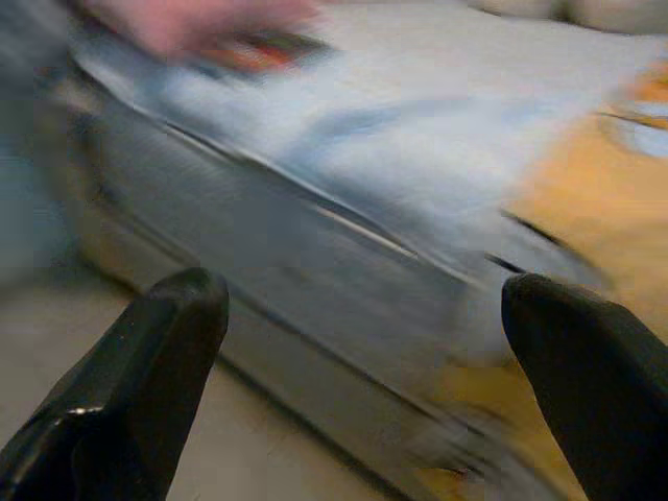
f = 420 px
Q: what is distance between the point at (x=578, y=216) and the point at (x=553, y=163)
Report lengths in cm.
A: I get 10 centimetres.
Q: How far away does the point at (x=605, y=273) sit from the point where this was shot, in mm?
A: Close to 365 millimetres.
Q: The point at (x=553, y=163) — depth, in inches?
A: 18 inches from the camera.
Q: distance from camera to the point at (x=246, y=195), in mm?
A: Somewhere near 578 millimetres.
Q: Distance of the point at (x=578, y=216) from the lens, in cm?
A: Estimated at 39 centimetres.
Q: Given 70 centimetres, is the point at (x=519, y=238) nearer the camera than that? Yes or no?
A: yes
